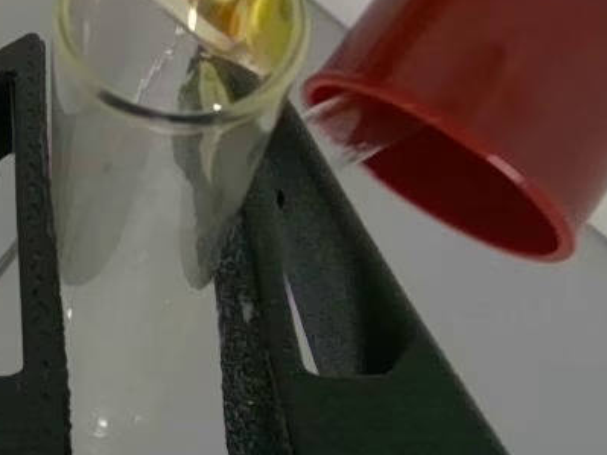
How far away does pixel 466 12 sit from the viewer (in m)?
0.259

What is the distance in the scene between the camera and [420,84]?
0.827ft

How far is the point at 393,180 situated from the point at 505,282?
8.37 inches

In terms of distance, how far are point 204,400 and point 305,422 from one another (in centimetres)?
39.4

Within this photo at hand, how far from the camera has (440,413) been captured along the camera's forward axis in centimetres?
8.5

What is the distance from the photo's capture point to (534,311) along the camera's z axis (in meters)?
0.528

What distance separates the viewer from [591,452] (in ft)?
1.775

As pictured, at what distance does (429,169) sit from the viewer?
1.061ft

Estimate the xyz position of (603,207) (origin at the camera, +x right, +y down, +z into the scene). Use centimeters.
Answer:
(13.3, -1.2, 50.6)

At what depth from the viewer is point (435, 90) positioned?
0.251 m

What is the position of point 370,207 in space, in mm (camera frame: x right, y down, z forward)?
(29, -10, 494)

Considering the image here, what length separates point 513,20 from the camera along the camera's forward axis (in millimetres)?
257

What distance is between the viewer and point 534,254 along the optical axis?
295 mm

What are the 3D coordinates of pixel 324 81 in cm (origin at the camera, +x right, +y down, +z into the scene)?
(0.5, -4.0, 27.4)
